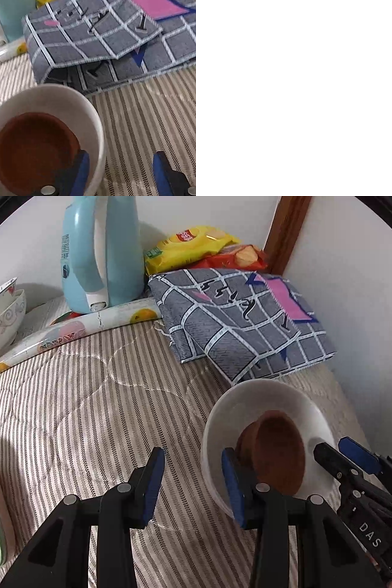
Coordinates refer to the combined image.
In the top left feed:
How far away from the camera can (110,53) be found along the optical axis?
226mm

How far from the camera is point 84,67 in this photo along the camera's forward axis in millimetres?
232

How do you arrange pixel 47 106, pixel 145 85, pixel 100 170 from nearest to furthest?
pixel 100 170, pixel 47 106, pixel 145 85

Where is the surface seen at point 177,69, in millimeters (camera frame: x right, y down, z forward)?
(103, -38, 223)

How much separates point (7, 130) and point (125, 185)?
115 millimetres

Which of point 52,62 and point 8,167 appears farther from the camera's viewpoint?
point 52,62

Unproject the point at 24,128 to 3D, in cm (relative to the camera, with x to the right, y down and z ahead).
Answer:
(-6.4, 2.5, 14.7)

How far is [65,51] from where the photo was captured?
0.671ft

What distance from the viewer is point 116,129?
0.190 m

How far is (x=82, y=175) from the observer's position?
3.70 inches

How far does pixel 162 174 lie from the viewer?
0.087 metres

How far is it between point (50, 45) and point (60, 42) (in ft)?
0.053

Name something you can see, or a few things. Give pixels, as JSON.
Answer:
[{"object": "brown bowl", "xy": [34, 153]}]

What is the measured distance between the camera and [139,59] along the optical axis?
231 mm

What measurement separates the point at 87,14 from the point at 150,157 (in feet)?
0.704

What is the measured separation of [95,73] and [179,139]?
12.7 centimetres

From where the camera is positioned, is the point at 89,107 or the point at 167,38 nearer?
the point at 89,107

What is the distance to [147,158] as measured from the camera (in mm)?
162
